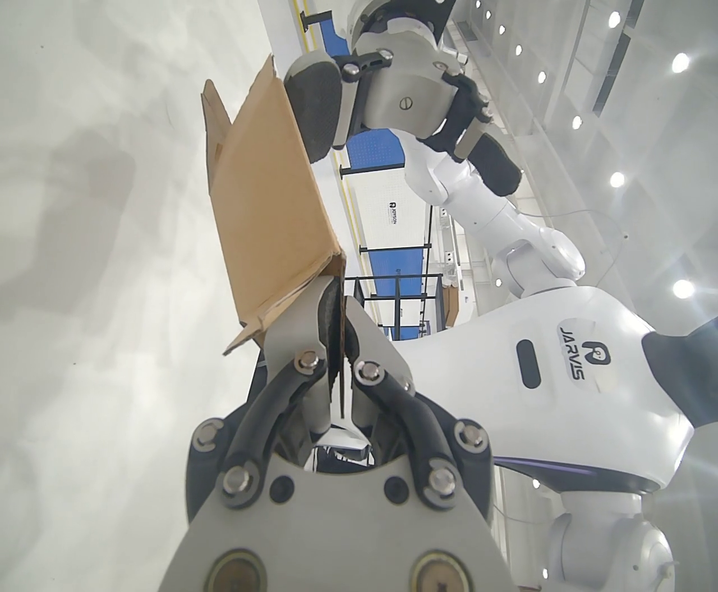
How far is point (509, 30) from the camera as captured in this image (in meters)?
4.642

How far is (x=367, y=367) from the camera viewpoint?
8.6cm

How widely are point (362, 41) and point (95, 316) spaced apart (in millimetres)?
272

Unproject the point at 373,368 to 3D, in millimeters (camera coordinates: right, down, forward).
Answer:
(10, 21, 86)

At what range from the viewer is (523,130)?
4.807 metres

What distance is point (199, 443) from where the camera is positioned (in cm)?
7.0

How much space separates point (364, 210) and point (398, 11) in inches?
149.91

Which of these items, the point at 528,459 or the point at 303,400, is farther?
the point at 528,459

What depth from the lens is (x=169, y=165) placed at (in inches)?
10.22

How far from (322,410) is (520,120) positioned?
6755 mm

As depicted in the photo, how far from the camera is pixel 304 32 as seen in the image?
7.426 feet

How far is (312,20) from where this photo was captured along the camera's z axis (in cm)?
219.6

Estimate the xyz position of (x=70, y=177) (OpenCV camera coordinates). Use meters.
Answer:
(-0.191, -0.087, 0.173)

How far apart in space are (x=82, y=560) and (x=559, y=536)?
0.519 m

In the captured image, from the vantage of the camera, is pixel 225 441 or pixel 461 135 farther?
pixel 461 135

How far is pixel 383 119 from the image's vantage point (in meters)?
0.185

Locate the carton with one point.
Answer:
[270,190]

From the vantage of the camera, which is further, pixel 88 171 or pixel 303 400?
pixel 88 171
